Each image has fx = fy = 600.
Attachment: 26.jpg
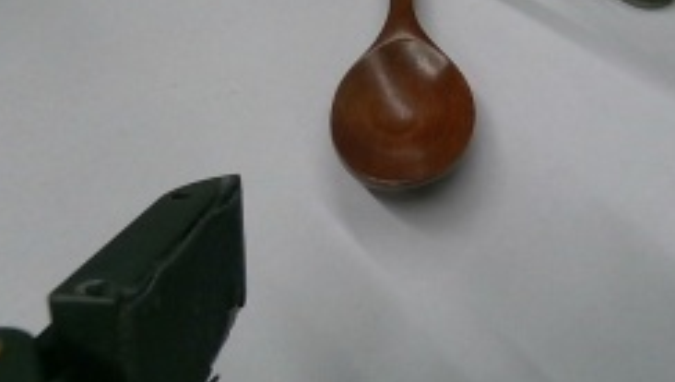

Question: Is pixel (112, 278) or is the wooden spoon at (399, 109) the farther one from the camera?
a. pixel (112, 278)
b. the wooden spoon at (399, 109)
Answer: b.

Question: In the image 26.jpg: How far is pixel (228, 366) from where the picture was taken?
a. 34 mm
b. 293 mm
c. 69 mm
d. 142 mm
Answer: d.

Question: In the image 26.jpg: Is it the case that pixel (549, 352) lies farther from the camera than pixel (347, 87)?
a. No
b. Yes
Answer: a.

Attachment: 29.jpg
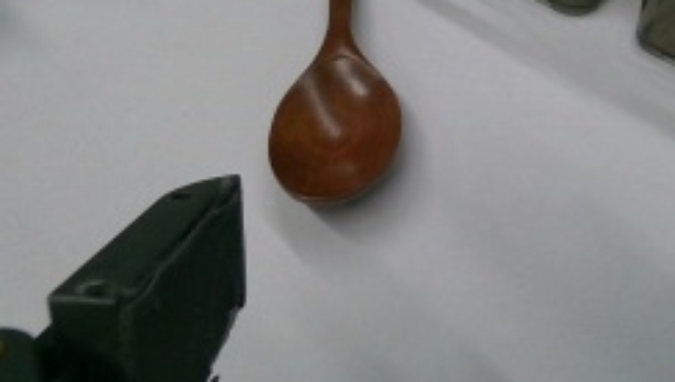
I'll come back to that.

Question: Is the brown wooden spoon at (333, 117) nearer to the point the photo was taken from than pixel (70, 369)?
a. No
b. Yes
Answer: a.

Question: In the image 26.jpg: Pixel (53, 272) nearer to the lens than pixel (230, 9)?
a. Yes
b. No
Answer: a.

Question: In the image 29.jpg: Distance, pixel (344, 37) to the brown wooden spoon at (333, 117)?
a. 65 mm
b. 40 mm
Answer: b.

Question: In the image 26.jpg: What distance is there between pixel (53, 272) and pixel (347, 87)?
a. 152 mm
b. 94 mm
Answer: b.

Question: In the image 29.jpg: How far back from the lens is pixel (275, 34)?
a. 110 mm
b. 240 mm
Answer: b.

